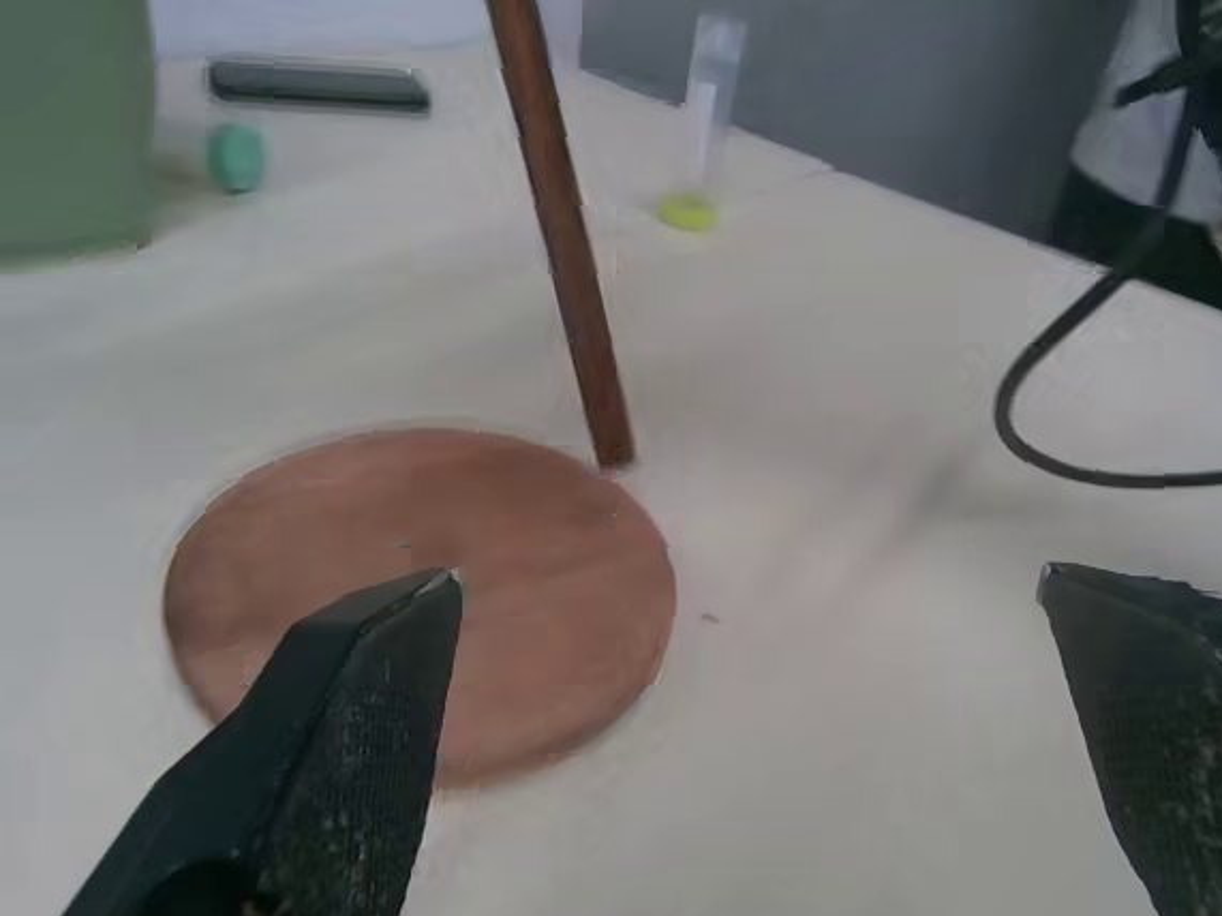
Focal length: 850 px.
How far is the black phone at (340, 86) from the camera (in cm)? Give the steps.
True size ≈ 14.6 cm
Edges: (208, 77), (428, 92)
Apparent size = √((428 − 208)² + (92 − 77)²) = 221 px
Distance = focal length × true size / apparent size = 850 × 14.6 / 221 = 56.2 cm
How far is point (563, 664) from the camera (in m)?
0.224
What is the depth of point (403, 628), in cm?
8.4
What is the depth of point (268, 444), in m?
0.294
